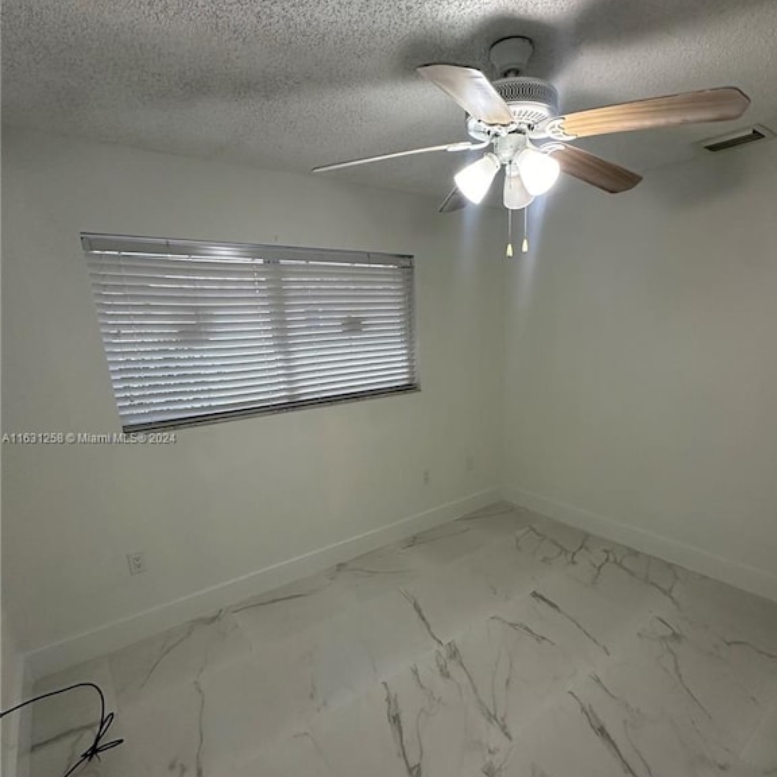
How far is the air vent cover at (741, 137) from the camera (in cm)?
202.3
